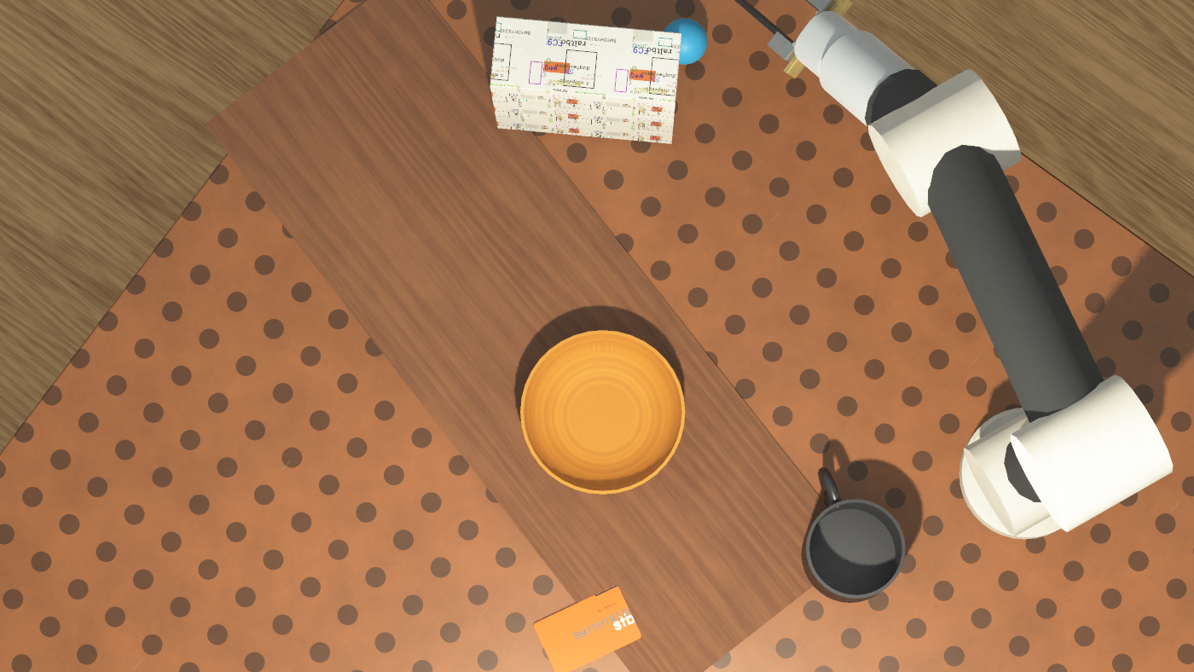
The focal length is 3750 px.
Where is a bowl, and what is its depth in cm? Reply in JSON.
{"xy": [602, 412], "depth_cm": 346.9}
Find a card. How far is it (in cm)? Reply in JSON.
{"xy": [588, 630], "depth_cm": 344.9}
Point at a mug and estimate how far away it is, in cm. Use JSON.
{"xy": [851, 547], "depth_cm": 345.3}
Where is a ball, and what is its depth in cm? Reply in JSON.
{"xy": [690, 39], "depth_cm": 347.4}
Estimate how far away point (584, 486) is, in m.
3.432
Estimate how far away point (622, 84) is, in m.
3.289
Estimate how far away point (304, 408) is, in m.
3.478
